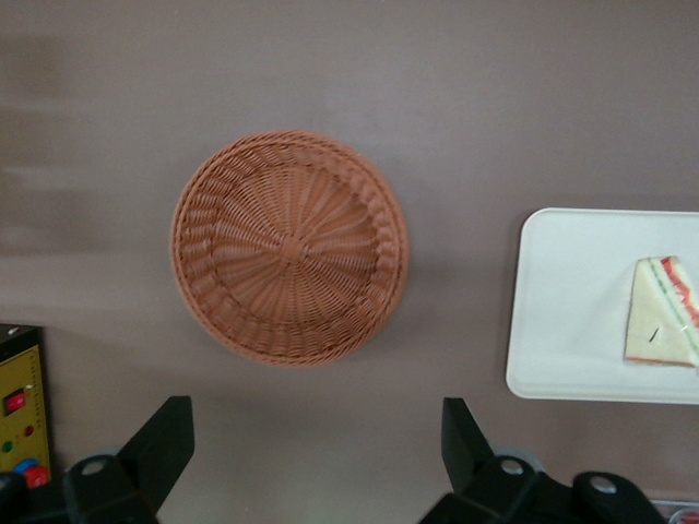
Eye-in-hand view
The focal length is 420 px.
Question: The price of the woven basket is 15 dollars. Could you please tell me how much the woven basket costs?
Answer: The woven basket costs 15 dollars.

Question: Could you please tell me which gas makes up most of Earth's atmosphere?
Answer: Nitrogen

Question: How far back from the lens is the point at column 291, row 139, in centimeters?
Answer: ~48.7 centimeters

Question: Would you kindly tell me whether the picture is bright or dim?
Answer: The picture is somewhat dim, with soft, muted lighting.

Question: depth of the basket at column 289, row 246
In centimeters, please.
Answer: ~55.6 centimeters

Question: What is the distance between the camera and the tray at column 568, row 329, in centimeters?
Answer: ~57.7 centimeters

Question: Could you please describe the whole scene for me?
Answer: A round, reddish-brown wicker basket sits empty on a plain greyish-brown surface, with a white rectangular tray holding a sandwich wedge to its right. Black gripper parts reach in from the bottom edge. At the lower left is part of a yellow and black box with red, green and blue details.

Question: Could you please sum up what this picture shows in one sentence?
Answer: It shows an overhead view of an empty woven basket and a white tray with a sandwich wedge on it, with black gripper parts at the bottom edge.

